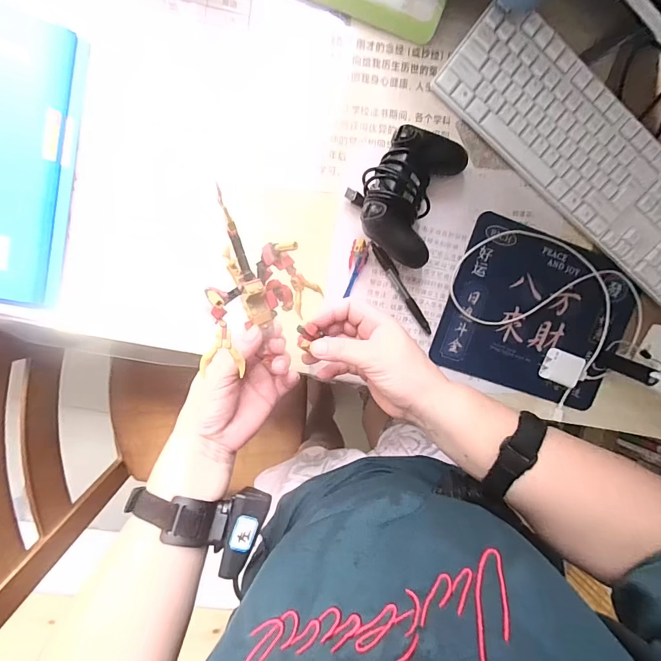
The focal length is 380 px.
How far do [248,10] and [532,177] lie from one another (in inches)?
15.42

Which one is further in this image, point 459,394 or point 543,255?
point 543,255

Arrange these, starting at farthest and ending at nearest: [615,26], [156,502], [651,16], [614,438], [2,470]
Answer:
1. [614,438]
2. [2,470]
3. [615,26]
4. [651,16]
5. [156,502]

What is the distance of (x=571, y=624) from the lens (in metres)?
0.192

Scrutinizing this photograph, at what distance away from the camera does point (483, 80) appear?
436mm

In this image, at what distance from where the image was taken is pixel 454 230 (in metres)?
0.488

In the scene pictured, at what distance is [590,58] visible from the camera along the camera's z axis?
477 millimetres

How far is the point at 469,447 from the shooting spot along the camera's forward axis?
12.44 inches

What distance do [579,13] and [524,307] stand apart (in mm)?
351

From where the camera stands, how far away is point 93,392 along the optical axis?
79.1 cm

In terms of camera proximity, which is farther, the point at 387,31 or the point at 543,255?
the point at 543,255

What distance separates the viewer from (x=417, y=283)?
493mm

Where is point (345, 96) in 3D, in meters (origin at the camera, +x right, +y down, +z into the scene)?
(0.018, -0.281, 0.453)

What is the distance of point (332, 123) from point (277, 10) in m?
0.136

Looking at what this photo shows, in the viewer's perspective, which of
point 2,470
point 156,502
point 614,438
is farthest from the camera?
point 614,438

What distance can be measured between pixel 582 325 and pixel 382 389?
1.187ft

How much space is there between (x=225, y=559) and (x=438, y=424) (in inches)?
8.31

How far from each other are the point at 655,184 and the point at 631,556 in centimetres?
43.0

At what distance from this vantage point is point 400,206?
0.422 meters

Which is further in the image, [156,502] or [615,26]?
[615,26]

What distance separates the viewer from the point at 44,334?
1.701 feet

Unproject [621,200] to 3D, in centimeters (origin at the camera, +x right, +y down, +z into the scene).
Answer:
(36.2, -16.2, 47.0)

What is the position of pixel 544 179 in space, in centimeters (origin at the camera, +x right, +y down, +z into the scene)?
(26.6, -18.7, 46.9)
